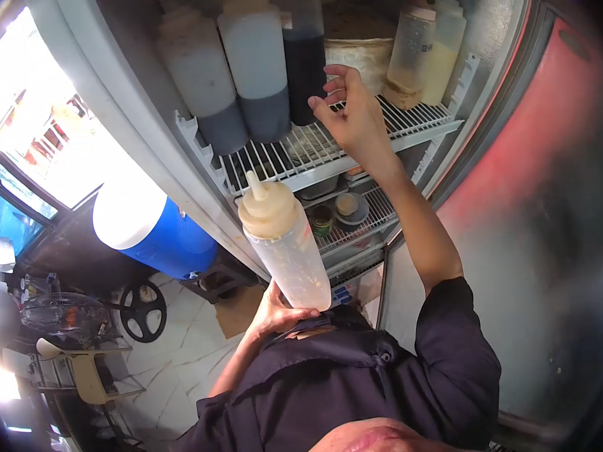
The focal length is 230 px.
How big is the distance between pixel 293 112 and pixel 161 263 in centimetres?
71.7

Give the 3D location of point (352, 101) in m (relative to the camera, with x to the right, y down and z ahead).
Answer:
(0.058, -0.137, 0.224)

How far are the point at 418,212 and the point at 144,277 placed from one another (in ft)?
6.531

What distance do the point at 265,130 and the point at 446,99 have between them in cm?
41.9

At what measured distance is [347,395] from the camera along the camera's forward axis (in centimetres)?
18.9

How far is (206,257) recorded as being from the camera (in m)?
0.961

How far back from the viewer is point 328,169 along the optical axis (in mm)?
344

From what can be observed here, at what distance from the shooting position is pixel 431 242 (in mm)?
273

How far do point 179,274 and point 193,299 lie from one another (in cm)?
65.1

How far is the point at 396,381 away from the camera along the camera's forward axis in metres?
0.190

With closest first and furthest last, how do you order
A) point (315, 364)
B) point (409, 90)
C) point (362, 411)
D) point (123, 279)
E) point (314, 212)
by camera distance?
1. point (362, 411)
2. point (315, 364)
3. point (409, 90)
4. point (314, 212)
5. point (123, 279)

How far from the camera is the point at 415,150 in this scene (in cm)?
59.7

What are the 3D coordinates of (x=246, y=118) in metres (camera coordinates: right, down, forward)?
(-0.086, -0.173, 0.335)

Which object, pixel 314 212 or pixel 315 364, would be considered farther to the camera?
pixel 314 212

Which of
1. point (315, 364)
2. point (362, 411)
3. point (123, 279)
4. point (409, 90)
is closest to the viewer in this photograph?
point (362, 411)

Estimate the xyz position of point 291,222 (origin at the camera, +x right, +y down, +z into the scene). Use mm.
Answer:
(-10, -3, 217)

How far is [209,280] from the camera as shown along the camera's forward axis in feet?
4.717

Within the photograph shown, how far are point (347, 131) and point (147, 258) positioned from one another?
2.422 ft

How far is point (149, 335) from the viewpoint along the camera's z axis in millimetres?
1386

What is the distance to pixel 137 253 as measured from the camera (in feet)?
1.977

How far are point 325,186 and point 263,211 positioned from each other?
1.775ft
